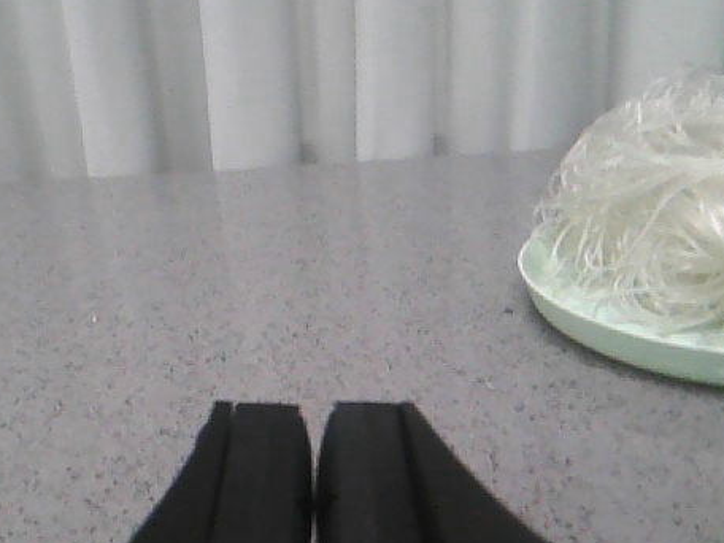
[request] How far back from the lens is the surface at (84, 262), in cm?
[reply] ~48.4 centimeters
[request] Estimate how far from the lens the surface at (2, 362) is. Use cm.
[reply] ~35.9 centimeters
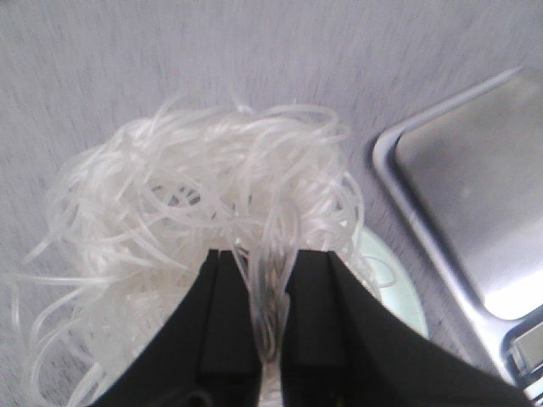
[request] How far back from the lens is the surface at (350, 312), in cm?
[reply] ~8.2 centimeters
[request] Estimate how far from the lens the surface at (45, 370) is. Use cm.
[reply] ~26.9 centimeters
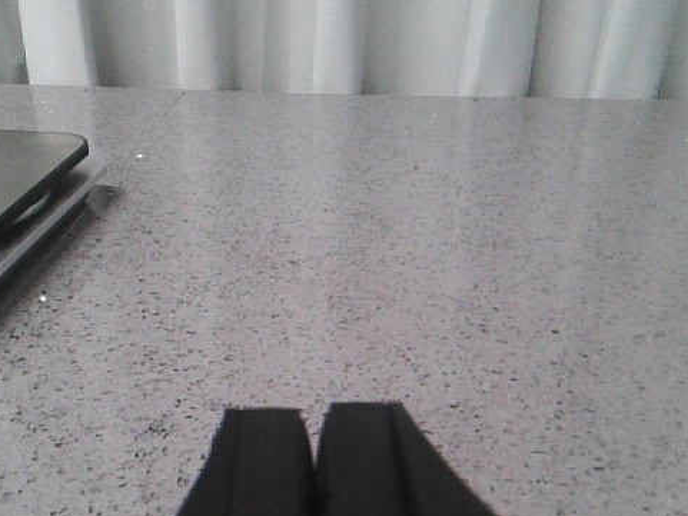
[request] How far back from the lens is the surface at (107, 236), in cm?
[reply] ~37.8 centimeters
[request] Estimate how far from the lens the surface at (584, 33) is. Use cm.
[reply] ~69.6 centimeters
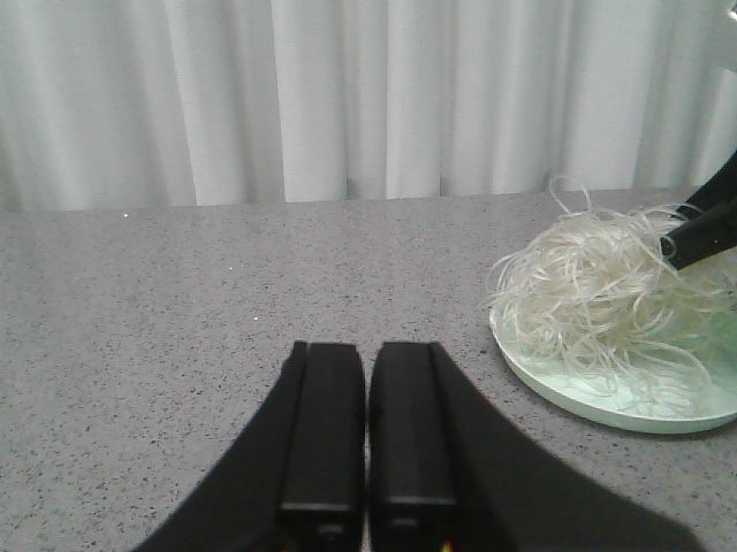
[request] How far back from the lens is the surface at (554, 391), in cm?
[reply] ~35.4 centimeters
[request] Estimate how far from the lens the surface at (288, 38) is. Use cm.
[reply] ~64.4 centimeters
